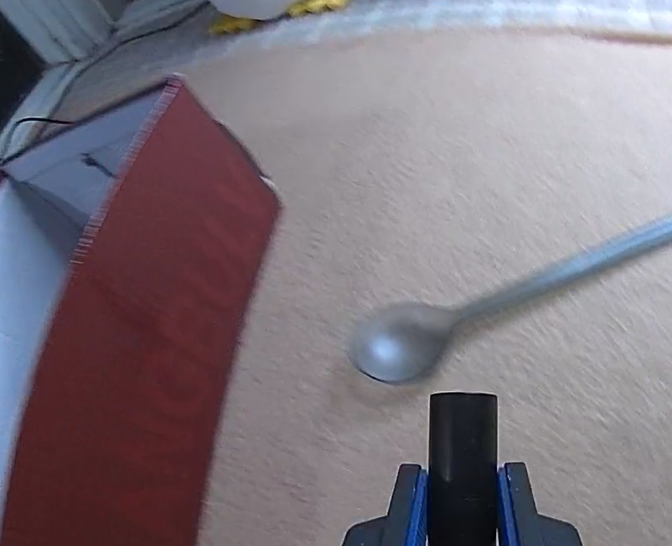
the red box near (124,352) depth: 190 mm
d(the red box near (124,352), the black cylinder near (463,502)): 143 mm
the spot at pixel (239,483) ↔ the spot at pixel (669,112) distance: 280 mm
